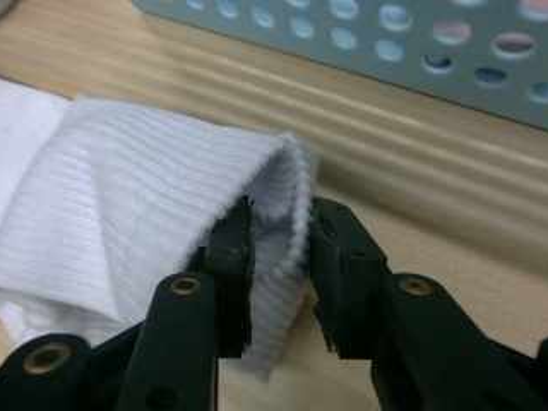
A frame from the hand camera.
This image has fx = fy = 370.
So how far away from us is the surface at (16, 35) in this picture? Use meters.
0.182 meters.
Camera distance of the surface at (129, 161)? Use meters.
0.130 meters.
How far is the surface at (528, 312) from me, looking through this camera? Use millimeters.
119 millimeters.
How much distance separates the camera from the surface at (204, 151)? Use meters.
0.122 meters.
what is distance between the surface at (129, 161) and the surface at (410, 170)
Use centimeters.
9.9 centimeters.
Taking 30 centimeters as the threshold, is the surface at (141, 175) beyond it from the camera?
Nope.
